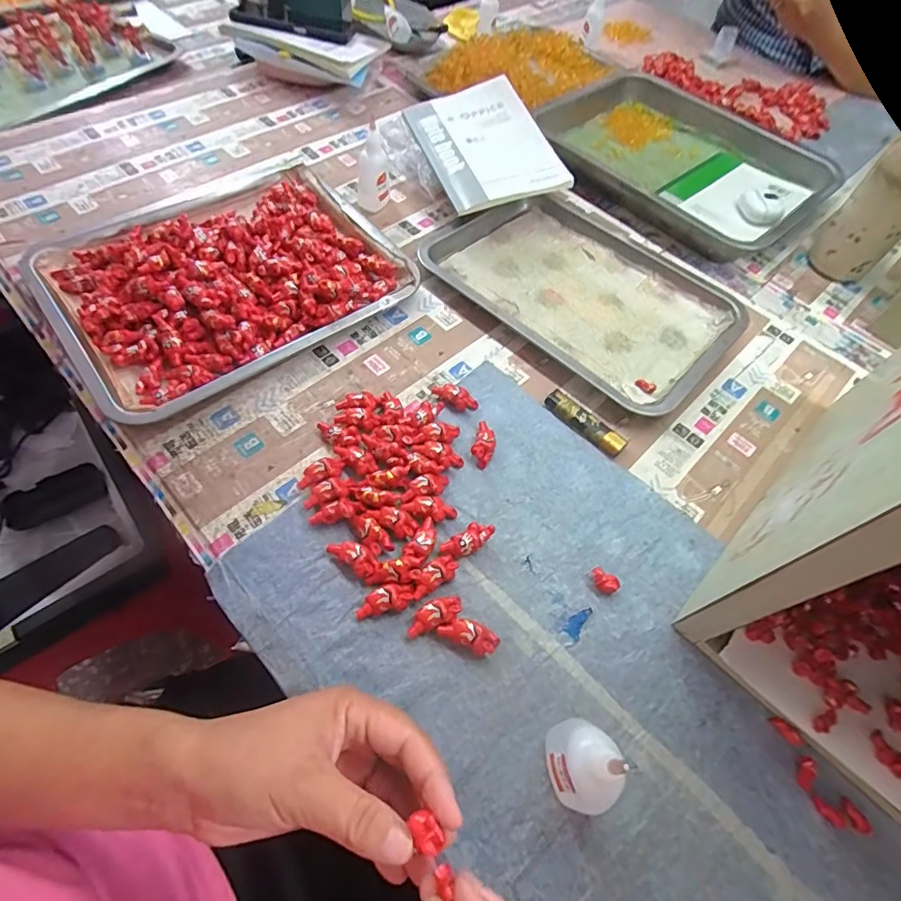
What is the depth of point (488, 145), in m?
0.572
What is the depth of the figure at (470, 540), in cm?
37.3
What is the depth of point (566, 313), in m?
0.525
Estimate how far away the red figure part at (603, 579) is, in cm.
36.4
